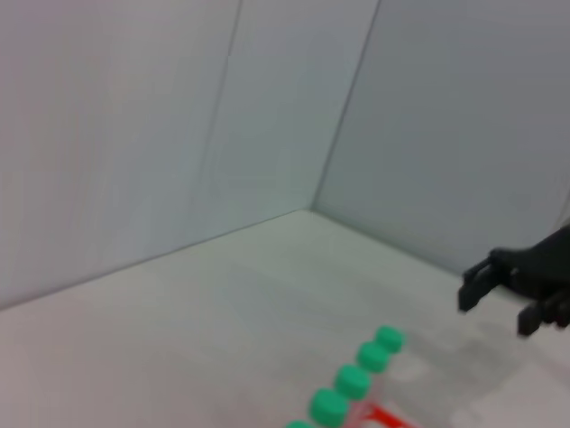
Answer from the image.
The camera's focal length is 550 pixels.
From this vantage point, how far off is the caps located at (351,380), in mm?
about 329 mm
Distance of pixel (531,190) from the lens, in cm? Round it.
about 86 cm
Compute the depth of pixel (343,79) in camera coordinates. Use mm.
about 911 mm
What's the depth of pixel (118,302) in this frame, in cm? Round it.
about 54 cm
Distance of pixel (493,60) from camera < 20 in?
no
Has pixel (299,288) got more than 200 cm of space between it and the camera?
no
